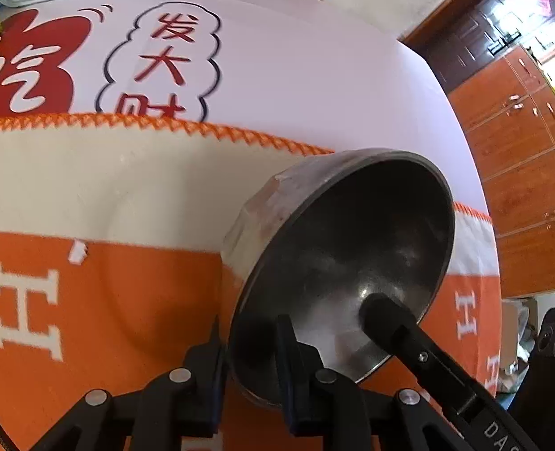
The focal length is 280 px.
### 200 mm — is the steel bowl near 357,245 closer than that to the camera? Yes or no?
Yes.

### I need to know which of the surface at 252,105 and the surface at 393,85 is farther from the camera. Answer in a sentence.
The surface at 393,85 sits farther back.

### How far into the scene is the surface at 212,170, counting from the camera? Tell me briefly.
Close to 152 mm.

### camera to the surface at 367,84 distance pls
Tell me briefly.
Approximately 254 mm.

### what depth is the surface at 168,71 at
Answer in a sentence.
The camera is 163 mm from the surface at 168,71.

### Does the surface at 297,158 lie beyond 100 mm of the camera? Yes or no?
Yes.

